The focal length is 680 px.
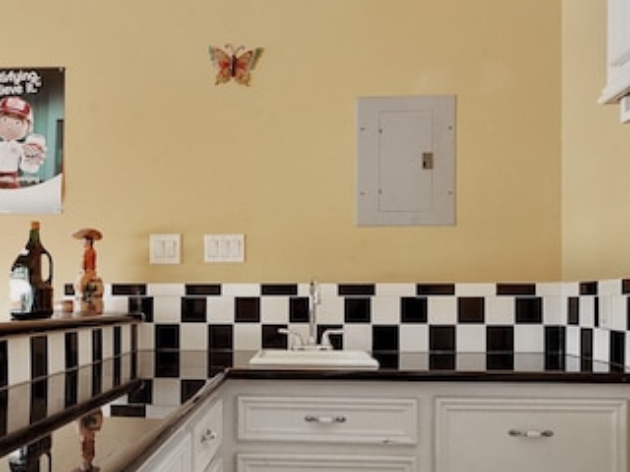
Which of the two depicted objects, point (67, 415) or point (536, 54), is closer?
point (67, 415)

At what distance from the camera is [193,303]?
248 centimetres

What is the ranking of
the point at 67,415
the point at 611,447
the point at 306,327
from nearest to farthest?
the point at 67,415 < the point at 611,447 < the point at 306,327

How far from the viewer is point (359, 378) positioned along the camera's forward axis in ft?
6.08

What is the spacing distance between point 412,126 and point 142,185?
1016mm

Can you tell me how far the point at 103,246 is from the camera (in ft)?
8.23

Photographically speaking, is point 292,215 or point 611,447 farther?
point 292,215

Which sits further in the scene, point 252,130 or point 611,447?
point 252,130

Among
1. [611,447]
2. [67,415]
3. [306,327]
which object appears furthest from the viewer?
[306,327]

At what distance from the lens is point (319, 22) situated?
2559 millimetres

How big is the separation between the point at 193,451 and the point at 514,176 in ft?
5.24

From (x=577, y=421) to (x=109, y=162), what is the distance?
181 cm

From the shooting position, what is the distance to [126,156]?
2534 mm

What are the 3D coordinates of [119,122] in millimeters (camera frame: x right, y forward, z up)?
(-742, 2542, 425)

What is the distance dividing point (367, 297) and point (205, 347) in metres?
0.62

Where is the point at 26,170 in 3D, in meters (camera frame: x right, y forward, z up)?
(-1.10, 2.52, 0.25)

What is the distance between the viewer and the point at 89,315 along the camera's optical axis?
1.97m

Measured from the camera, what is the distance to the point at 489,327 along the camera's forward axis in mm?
2455

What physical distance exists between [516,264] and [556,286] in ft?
0.50

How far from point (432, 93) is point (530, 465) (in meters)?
1.33

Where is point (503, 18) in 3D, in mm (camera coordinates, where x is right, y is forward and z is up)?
(668, 2551, 776)

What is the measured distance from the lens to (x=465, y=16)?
2.55 meters

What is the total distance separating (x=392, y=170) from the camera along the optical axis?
251 centimetres
